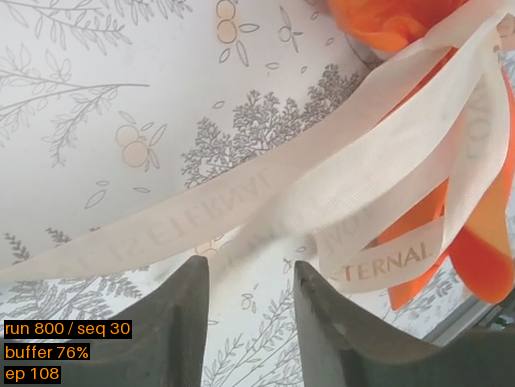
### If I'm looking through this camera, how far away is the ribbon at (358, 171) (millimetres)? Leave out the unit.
163

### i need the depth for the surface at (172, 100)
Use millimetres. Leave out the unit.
162

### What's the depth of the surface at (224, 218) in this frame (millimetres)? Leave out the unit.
185

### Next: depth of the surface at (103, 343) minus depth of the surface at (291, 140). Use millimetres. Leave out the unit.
-131

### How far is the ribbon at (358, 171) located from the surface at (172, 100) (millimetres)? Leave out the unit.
76

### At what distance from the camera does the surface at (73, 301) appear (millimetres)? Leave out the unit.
153

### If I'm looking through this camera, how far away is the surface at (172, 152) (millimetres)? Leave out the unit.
166

